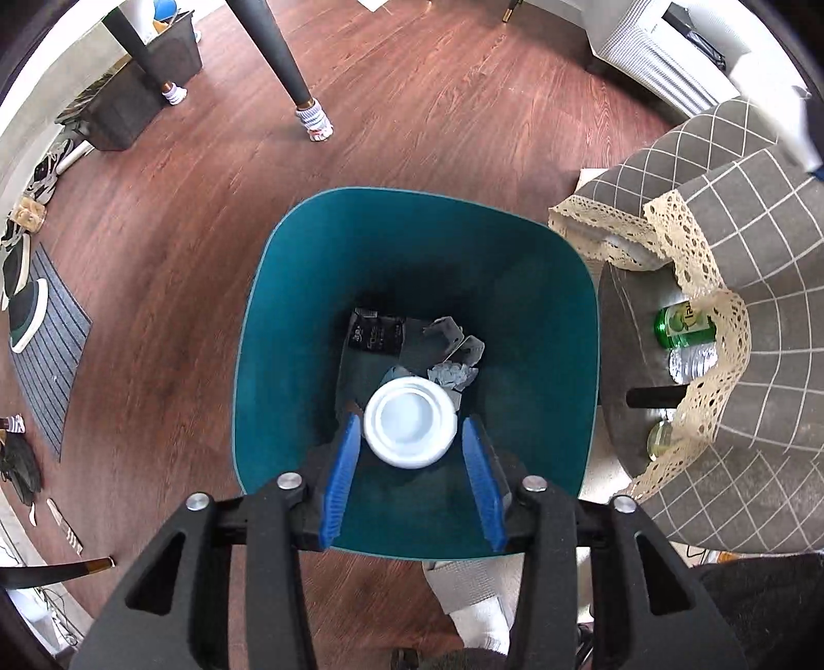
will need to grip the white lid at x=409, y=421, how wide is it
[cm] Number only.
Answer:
3.8
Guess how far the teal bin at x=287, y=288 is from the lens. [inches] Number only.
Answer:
8.4
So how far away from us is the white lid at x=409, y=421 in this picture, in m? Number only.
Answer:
0.128
